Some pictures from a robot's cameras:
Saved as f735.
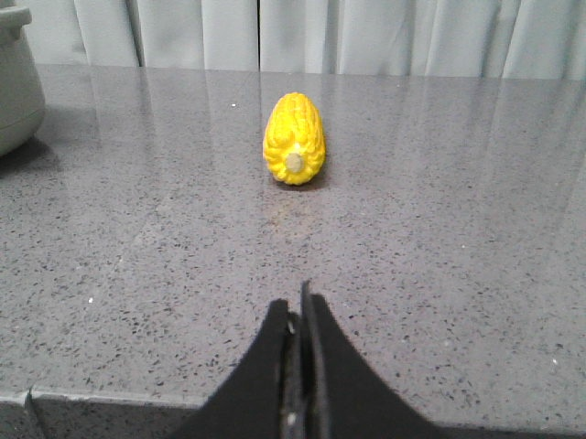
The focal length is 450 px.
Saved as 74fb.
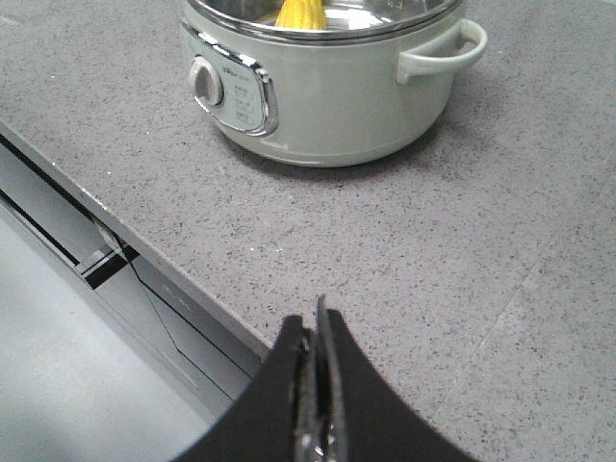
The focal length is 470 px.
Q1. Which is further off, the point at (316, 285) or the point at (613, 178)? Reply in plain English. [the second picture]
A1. My answer is the point at (613, 178).

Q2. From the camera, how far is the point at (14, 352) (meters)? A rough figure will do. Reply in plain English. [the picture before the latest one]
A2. It's about 0.20 metres away.

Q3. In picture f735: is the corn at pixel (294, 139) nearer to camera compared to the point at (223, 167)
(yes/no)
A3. Yes.

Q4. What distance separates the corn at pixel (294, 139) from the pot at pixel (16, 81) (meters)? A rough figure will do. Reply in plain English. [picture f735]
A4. Roughly 0.23 metres in a straight line.

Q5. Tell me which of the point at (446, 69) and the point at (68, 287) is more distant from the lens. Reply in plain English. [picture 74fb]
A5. It would be the point at (68, 287).

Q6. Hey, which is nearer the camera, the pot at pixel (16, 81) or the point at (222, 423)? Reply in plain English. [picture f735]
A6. Going with the point at (222, 423).

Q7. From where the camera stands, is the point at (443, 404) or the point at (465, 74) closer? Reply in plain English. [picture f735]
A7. That's the point at (443, 404).

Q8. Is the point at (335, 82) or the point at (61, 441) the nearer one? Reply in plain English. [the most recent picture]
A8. It looks like the point at (335, 82) is nearer.

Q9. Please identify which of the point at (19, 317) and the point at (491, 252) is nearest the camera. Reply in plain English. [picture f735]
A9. Pretty sure it's the point at (19, 317).

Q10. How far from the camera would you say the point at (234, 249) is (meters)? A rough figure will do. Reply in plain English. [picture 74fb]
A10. 0.38 metres or so.

